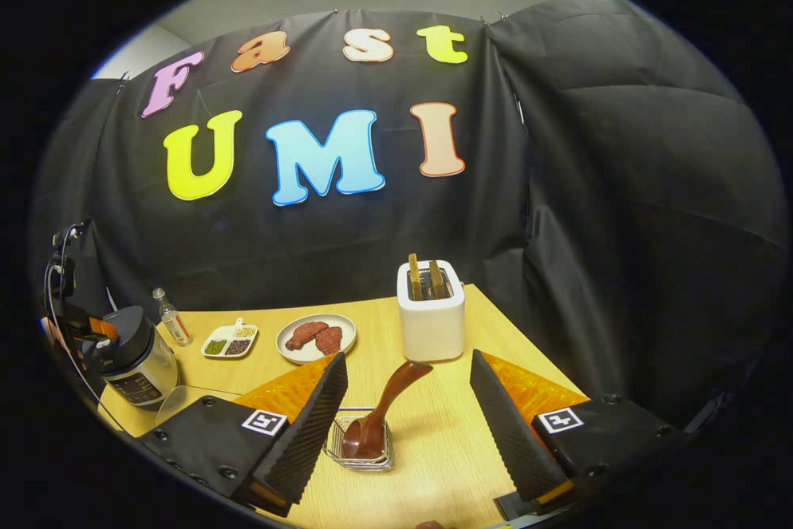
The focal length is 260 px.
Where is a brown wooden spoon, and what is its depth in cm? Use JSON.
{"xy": [364, 433], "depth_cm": 22.4}
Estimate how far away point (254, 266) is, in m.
0.746
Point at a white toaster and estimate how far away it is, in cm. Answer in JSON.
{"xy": [428, 317], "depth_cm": 43.4}
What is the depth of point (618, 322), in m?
0.554
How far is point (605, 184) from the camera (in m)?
0.560
